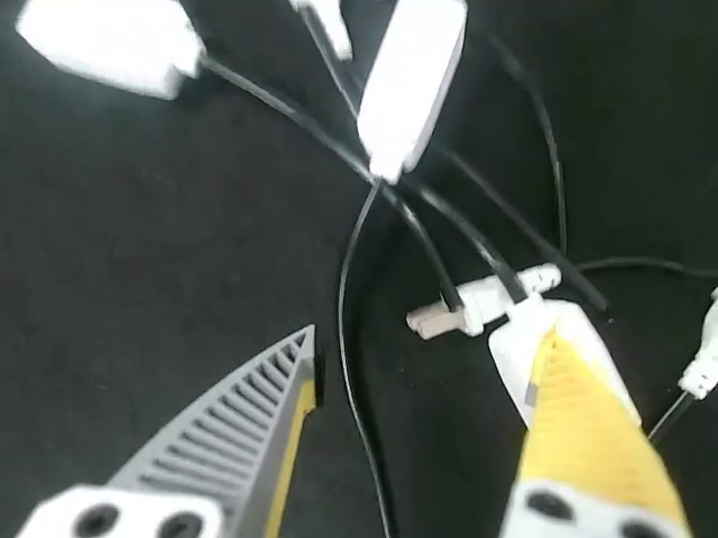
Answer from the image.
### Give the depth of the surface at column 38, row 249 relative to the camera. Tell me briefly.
Roughly 18.0 centimeters from the viewpoint.

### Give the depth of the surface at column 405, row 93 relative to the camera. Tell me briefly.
Roughly 15.6 centimeters from the viewpoint.

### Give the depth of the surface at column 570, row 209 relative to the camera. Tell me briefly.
Roughly 18.5 centimeters from the viewpoint.

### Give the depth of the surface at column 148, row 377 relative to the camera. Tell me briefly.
Roughly 17.8 centimeters from the viewpoint.

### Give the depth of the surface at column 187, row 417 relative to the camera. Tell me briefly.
Roughly 9.3 centimeters from the viewpoint.

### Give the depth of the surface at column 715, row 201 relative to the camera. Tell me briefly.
Roughly 18.6 centimeters from the viewpoint.

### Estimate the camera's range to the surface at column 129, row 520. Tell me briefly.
It's about 7.0 centimeters away.

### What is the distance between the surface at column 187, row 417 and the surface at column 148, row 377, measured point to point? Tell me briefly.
Estimated: 9.5 centimeters.

